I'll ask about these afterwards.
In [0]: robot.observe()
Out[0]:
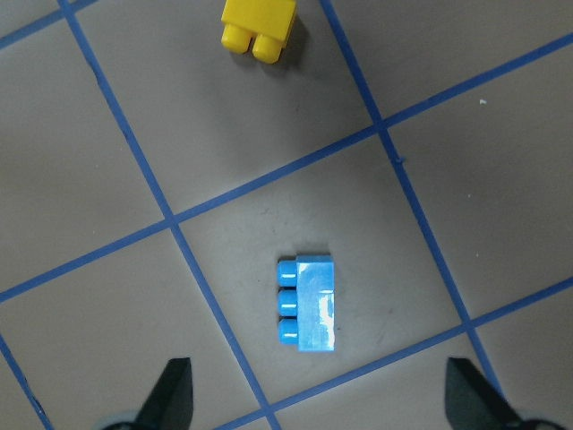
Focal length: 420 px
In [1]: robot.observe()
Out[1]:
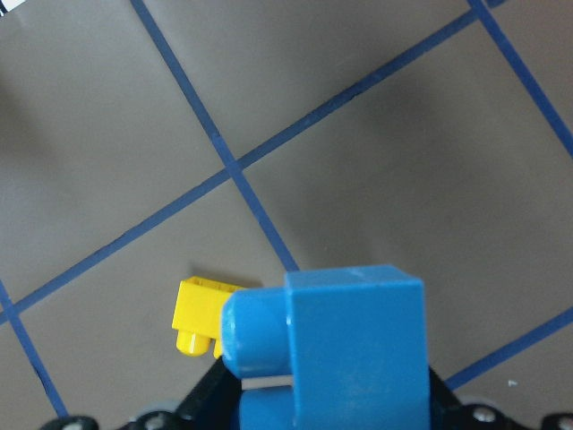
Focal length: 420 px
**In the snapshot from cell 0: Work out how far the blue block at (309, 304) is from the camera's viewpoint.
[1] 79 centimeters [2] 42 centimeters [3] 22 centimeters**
[2] 42 centimeters

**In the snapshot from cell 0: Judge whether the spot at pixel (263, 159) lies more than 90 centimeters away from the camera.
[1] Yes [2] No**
[2] No

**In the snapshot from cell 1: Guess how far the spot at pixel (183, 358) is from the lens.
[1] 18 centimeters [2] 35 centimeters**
[2] 35 centimeters

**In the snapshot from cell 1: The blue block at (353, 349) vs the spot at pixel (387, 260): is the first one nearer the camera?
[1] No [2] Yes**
[2] Yes

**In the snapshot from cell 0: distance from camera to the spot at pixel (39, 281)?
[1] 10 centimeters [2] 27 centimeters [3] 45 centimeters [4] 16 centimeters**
[3] 45 centimeters

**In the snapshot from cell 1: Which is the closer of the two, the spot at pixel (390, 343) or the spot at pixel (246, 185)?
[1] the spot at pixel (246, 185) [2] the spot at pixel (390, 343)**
[2] the spot at pixel (390, 343)

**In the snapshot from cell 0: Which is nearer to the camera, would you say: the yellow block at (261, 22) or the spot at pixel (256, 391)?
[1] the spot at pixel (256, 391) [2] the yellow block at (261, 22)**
[2] the yellow block at (261, 22)

